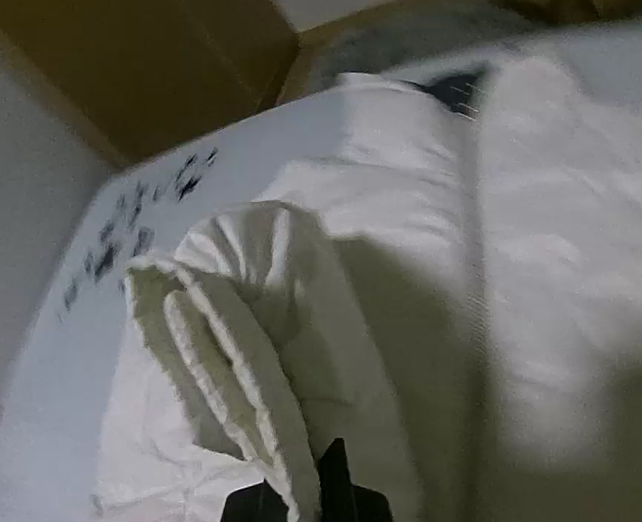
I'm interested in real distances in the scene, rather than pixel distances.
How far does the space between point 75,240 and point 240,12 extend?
3.518 feet

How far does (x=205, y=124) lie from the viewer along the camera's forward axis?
1.16 m

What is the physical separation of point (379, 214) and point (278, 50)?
4.847ft

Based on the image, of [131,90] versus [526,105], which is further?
[131,90]

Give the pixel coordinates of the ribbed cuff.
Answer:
(235, 357)

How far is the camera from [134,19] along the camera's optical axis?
976 millimetres

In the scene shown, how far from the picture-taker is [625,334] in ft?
0.68

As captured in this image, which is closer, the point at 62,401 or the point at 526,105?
the point at 526,105

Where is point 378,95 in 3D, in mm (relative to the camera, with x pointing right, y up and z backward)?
(52, 152, -398)

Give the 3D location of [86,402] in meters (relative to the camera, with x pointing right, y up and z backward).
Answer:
(-0.254, -0.145, -0.431)

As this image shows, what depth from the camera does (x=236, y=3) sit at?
1.39 meters

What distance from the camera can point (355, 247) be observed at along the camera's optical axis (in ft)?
1.08

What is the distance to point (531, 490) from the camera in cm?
18.5

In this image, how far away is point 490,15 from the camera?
118.3 cm

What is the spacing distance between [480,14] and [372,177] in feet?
3.94

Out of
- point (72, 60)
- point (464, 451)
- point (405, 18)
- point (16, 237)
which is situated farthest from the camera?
point (405, 18)

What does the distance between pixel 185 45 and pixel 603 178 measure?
1.16 metres

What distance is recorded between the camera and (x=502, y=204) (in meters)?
0.30
